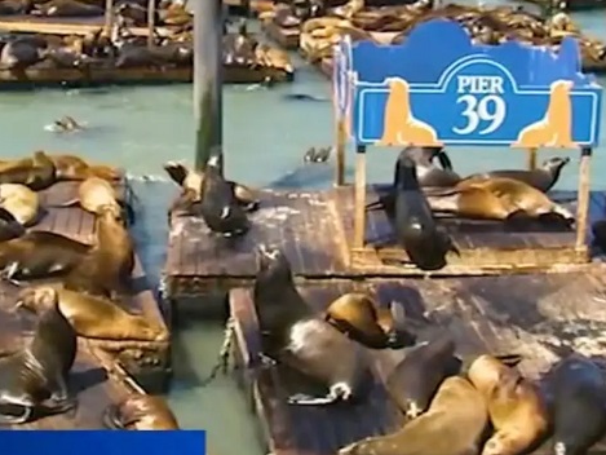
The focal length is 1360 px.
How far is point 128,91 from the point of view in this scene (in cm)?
1365

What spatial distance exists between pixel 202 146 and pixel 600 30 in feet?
32.7

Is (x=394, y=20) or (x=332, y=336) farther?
(x=394, y=20)

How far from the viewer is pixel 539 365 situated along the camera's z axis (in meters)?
6.36

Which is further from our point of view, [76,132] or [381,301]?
[76,132]

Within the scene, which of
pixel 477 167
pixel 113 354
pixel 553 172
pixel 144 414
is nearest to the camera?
pixel 144 414

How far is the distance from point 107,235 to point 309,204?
2011mm

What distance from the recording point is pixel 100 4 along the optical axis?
1748cm

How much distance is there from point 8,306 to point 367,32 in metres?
9.24

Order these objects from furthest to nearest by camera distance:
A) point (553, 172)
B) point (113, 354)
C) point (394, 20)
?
point (394, 20) → point (553, 172) → point (113, 354)

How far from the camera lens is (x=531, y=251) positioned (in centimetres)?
770

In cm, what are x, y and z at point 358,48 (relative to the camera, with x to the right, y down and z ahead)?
(32, -104, 790)

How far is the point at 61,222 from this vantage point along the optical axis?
316 inches

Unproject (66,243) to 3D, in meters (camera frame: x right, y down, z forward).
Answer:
(-1.24, 0.09, 7.09)

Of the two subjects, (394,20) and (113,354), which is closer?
(113,354)

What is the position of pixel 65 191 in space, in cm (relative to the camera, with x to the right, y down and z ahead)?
(-153, -23, 869)

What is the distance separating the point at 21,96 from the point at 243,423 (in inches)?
307

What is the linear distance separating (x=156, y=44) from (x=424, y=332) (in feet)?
27.4

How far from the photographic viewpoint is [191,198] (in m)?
8.48

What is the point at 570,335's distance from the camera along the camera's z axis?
6677mm

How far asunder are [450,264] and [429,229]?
0.84ft

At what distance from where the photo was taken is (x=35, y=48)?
13.9m

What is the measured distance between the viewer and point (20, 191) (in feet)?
26.8
